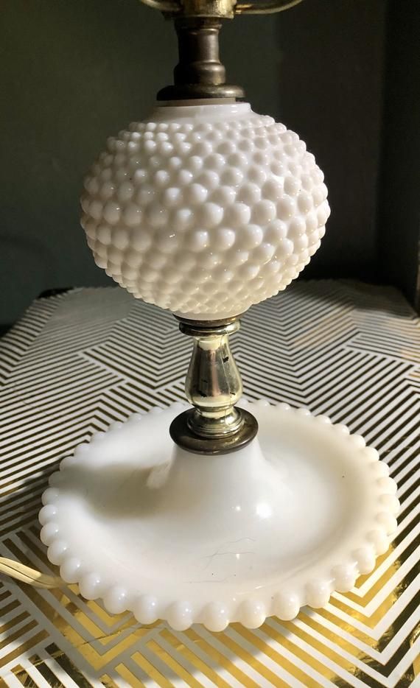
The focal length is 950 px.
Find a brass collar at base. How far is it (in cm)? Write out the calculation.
Location: (212, 443)
Endpoints: (171, 436), (256, 434)
Apparent size = √((256 - 171)² + (436 - 434)²) = 85 px
Physical size ≈ 4.3 cm
Distance from the camera = focal length · physical size / apparent size = 950 · 4.3 / 85 = 48.1 cm
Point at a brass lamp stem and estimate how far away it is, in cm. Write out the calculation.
Location: (213, 392)
Endpoints: (210, 322), (214, 453)
Apparent size = √((214 - 210)² + (453 - 322)²) = 131 px
Physical size ≈ 6.6 cm
Distance from the camera = focal length · physical size / apparent size = 950 · 6.6 / 131 = 47.9 cm
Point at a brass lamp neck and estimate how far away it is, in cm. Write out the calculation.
Location: (199, 62)
Endpoints: (197, 16), (200, 99)
Apparent size = √((200 - 197)² + (99 - 16)²) = 83 px
Physical size ≈ 3.7 cm
Distance from the camera = focal length · physical size / apparent size = 950 · 3.7 / 83 = 42.3 cm
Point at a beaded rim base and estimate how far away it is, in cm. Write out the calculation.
Location: (228, 591)
Endpoints: (42, 538), (396, 512)
Apparent size = √((396 - 42)² + (538 - 512)²) = 355 px
Physical size ≈ 16.7 cm
Distance from the camera = focal length · physical size / apparent size = 950 · 16.7 / 355 = 44.7 cm
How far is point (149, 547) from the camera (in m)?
0.460
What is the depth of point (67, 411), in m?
0.635
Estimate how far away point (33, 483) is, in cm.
54.3
